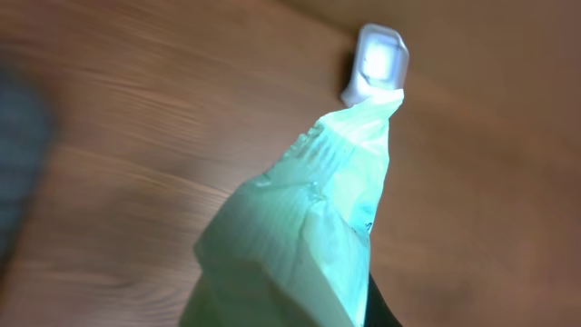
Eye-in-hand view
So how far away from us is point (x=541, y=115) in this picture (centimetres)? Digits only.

76.7

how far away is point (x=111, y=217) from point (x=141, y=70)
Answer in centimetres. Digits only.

23.3

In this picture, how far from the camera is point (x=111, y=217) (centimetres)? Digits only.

42.7

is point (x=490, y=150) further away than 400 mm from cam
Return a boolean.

True

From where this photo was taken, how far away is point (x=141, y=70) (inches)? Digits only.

18.5

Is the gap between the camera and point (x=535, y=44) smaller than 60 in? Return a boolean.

True

